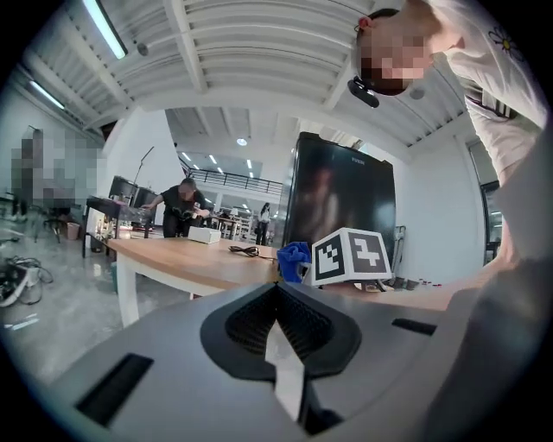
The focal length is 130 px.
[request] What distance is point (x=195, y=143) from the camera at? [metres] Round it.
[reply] 5.29 metres
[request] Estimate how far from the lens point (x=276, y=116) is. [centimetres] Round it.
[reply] 425 centimetres
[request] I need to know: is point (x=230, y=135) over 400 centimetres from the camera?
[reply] yes
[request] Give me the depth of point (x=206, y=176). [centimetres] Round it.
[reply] 566 centimetres
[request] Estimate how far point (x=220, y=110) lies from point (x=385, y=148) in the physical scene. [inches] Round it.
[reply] 217 inches
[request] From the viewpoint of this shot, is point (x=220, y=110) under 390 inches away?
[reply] yes
